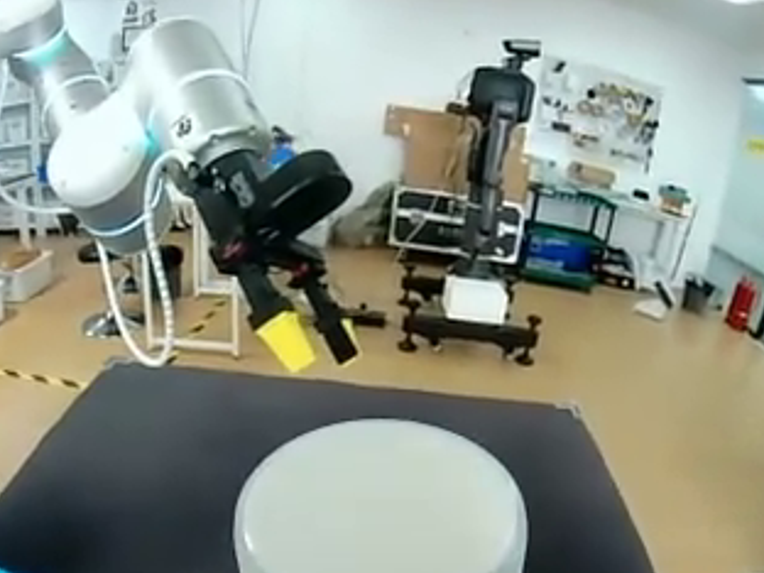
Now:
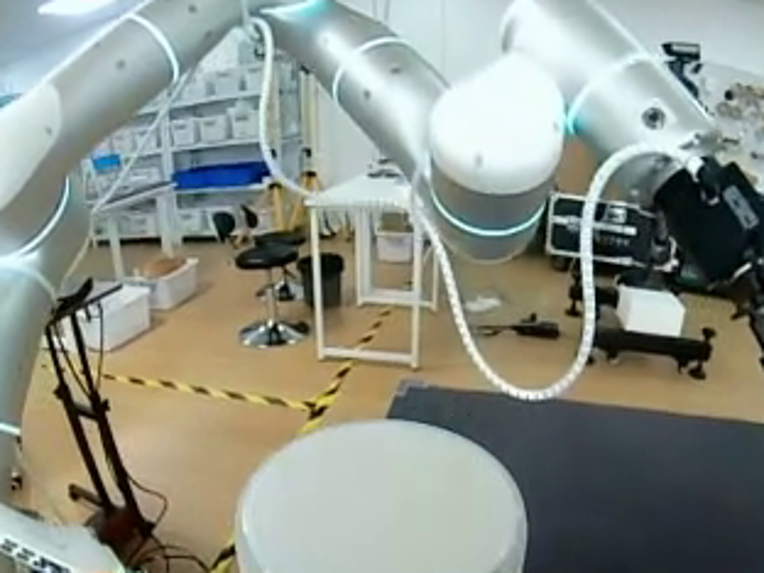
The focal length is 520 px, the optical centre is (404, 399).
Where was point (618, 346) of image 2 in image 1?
[439, 334]
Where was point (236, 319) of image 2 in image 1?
[82, 311]
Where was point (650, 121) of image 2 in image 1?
[182, 129]
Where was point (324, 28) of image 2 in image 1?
[47, 68]
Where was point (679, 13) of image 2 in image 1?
[548, 15]
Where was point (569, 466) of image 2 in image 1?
[210, 424]
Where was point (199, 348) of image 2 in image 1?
[44, 339]
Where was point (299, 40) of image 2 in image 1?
[33, 76]
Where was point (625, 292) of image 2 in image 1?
[450, 281]
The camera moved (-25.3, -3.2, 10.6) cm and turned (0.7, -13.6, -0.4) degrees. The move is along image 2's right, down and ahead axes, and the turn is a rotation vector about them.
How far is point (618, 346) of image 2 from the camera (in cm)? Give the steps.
Match in image 1: (439, 334)
Lens distortion: too large to triangulate
Estimated depth: about 228.2 cm
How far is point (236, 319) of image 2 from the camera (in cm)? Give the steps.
Match in image 1: (82, 311)
Lens distortion: too large to triangulate
Estimated depth: about 265.7 cm
